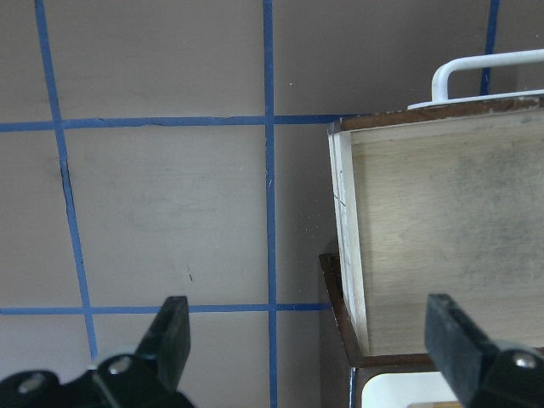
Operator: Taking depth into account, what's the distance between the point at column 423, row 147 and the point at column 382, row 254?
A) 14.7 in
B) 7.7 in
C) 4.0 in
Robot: C) 4.0 in
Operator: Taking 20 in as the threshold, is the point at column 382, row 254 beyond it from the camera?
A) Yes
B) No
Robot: B) No
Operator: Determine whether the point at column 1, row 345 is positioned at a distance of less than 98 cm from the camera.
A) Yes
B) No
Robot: A) Yes
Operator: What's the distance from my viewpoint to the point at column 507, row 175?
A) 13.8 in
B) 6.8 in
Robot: A) 13.8 in
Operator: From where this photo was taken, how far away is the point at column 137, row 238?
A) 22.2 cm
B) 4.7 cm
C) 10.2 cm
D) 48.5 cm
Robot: D) 48.5 cm
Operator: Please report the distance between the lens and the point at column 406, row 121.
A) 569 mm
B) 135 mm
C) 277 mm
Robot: C) 277 mm
